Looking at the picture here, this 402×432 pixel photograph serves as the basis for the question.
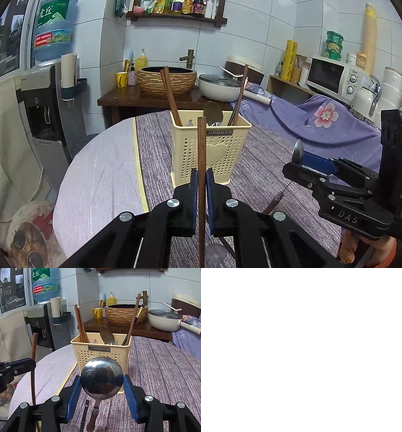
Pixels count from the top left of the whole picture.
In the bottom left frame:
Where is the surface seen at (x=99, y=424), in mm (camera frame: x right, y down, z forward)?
(-4, 175, 224)

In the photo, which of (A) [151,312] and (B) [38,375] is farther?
(A) [151,312]

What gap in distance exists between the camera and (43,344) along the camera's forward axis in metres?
1.05

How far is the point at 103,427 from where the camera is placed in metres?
0.22

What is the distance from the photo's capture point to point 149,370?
0.38 metres

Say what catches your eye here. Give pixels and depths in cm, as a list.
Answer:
- spoon (102, 378): 11.4 cm

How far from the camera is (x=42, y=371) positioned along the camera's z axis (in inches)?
16.52

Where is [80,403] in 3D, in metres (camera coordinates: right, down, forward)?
(-0.056, 0.147, 0.286)

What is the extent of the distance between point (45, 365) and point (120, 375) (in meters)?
0.44

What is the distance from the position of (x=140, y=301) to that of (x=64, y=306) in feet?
2.58

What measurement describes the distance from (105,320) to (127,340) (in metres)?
0.84

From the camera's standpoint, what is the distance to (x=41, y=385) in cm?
34.6

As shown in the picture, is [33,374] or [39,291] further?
[39,291]

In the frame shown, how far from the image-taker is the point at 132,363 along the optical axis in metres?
0.43

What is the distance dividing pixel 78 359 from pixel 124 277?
1126mm

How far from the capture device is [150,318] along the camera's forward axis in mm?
743

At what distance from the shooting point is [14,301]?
828 millimetres

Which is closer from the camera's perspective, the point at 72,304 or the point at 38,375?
the point at 38,375
